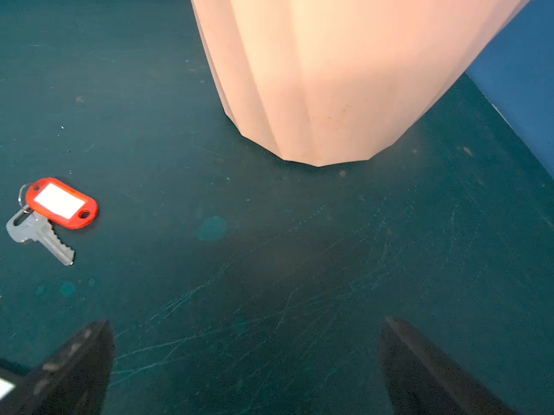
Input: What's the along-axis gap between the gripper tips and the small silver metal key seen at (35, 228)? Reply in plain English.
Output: Looks like 9.1 centimetres.
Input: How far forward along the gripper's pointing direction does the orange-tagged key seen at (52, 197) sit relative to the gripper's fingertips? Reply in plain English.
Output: About 10.6 centimetres, forward only.
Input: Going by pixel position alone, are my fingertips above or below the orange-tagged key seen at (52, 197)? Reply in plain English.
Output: In the photo, the fingertips are below the orange-tagged key seen at (52, 197).
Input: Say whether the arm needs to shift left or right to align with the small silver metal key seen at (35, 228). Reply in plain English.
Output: Should be left.
